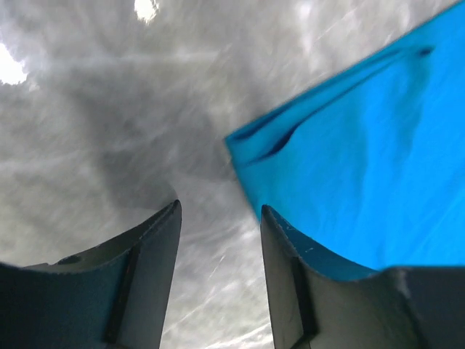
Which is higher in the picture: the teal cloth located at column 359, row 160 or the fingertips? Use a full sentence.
The teal cloth located at column 359, row 160 is higher in the picture.

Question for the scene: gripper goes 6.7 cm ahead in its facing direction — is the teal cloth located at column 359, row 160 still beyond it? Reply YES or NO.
NO.

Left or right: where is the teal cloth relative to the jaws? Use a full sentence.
To bring the tool in line with the teal cloth, nudge it right.

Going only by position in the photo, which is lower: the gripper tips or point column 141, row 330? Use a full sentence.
Point column 141, row 330 is lower in the photo.

